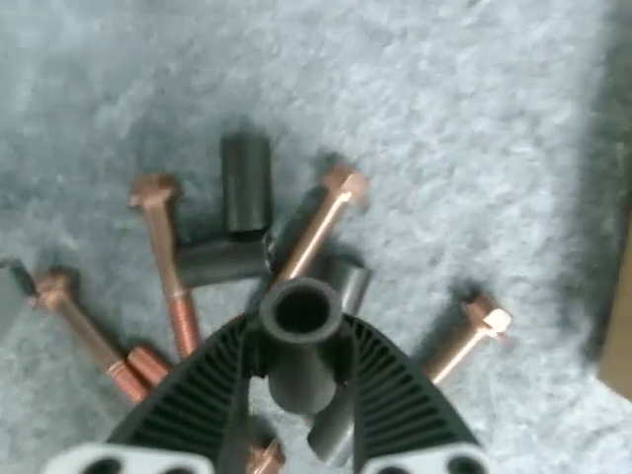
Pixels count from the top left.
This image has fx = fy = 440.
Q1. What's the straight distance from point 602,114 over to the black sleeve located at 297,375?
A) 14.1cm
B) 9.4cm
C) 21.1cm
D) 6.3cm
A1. A) 14.1cm

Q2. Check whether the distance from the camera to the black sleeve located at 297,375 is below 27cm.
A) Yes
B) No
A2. A) Yes

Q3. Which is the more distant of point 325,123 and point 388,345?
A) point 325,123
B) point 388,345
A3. A) point 325,123

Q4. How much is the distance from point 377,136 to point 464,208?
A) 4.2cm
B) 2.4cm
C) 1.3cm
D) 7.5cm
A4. A) 4.2cm

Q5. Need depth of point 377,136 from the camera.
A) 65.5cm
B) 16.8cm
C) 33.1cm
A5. B) 16.8cm

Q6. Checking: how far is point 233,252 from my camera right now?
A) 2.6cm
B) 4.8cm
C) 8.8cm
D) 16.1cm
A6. D) 16.1cm

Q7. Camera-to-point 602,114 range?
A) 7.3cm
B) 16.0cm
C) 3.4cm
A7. B) 16.0cm

